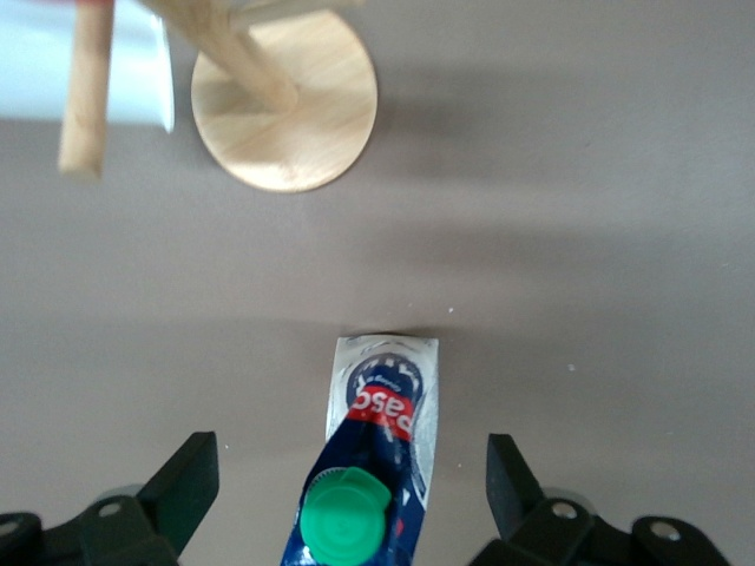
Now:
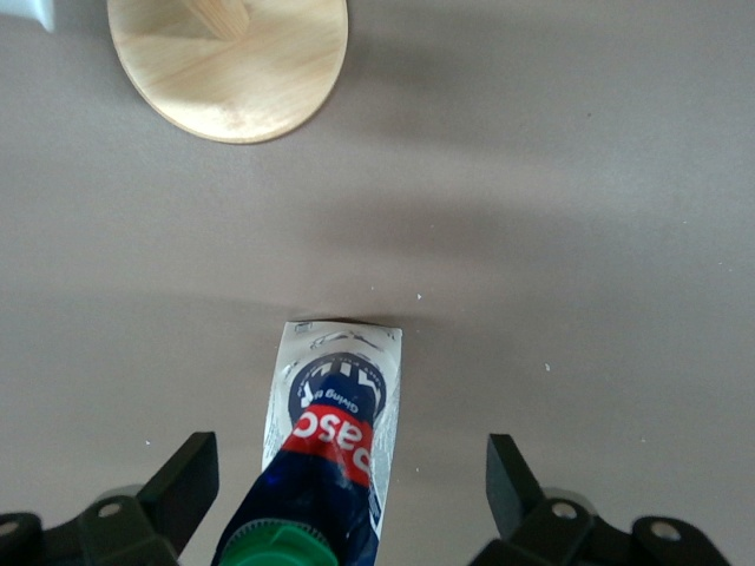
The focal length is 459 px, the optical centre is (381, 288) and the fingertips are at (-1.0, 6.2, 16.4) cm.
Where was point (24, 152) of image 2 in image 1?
[129, 212]
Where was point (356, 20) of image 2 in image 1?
[384, 87]
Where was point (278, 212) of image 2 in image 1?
[328, 246]
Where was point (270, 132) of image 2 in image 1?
[318, 181]
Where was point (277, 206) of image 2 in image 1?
[327, 241]
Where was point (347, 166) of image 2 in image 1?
[383, 204]
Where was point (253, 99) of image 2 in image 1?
[303, 156]
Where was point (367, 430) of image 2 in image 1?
[407, 404]
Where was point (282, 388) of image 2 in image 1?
[340, 386]
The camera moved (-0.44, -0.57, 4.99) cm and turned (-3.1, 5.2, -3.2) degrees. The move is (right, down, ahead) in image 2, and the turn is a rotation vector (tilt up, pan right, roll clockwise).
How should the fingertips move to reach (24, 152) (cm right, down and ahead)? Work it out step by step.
In image 1: (129, 212)
Lens distortion: small
With the camera's turn undone = (129, 212) rotated by (3.1, -5.2, 3.2) degrees = (74, 165)
Parallax in x = 74 - 24 = 50 px
Pixels from centre = 74 - 381 = -307 px
Depth = (focal length * move right - pixels from centre * move ahead) / parallax = (459 * (-0.44) - (-307) * 4.99) / 50 = (-201.96 - (-1531.93)) / 50 = 1329.97 / 50 = 26.6 cm
Right of the camera ≈ -21.0 cm
Down from the camera ≈ -8.0 cm
From the fingertips = (right, down, depth) - fingertips = (-21.0, -8.0, 26.6) - (-1.0, 6.2, 16.4) = (-20.0, -14.2, 10.2) cm
Between the fingers? no
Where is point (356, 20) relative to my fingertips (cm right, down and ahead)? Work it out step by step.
In image 1: (384, 87)
Lens distortion: small
With the camera's turn undone = (384, 87) rotated by (3.1, -5.2, 3.2) degrees = (354, 55)
Parallax in y = 55 - 20 = 35 px
Pixels from centre = 55 - 288 = -233 px
Depth = (focal length * move down - pixels from centre * move ahead) / parallax = (459 * (-0.57) - (-233) * 4.99) / 35 = (-261.63 - (-1162.67)) / 35 = 901.04 / 35 = 25.7 cm
Right of the camera ≈ -1.4 cm
Down from the camera ≈ -15.2 cm
From the fingertips = (right, down, depth) - fingertips = (-1.4, -15.2, 25.7) - (-1.0, 6.2, 16.4) = (-0.4, -21.4, 9.3) cm
Between the fingers? no
